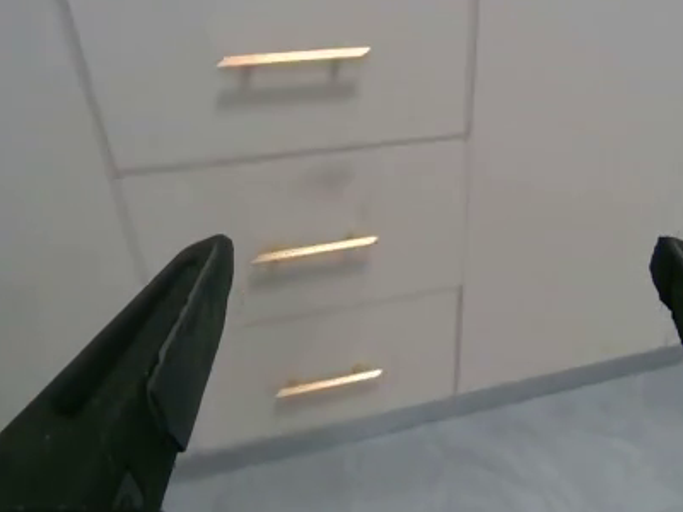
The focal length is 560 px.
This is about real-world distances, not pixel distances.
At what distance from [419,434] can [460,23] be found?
625 millimetres

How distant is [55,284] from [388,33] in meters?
0.462

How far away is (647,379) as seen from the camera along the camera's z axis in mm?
953

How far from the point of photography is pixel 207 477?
886mm

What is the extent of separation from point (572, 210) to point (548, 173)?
8.2 cm

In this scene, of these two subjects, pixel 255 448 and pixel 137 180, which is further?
pixel 255 448

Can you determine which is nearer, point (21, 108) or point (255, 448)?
point (21, 108)

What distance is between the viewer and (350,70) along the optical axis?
59.9 cm

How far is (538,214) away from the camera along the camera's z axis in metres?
0.752

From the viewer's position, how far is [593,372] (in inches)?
37.93

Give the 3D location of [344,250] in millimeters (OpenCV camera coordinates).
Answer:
(5, -7, 714)

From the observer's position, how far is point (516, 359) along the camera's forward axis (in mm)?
908

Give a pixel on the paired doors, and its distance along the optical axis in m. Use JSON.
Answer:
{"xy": [630, 162], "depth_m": 0.739}

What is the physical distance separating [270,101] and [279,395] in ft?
1.400

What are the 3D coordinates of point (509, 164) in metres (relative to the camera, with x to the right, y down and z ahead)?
(0.217, -0.118, 0.700)

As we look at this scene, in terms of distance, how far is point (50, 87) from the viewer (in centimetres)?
55.4

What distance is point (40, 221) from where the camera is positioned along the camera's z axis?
0.621 m
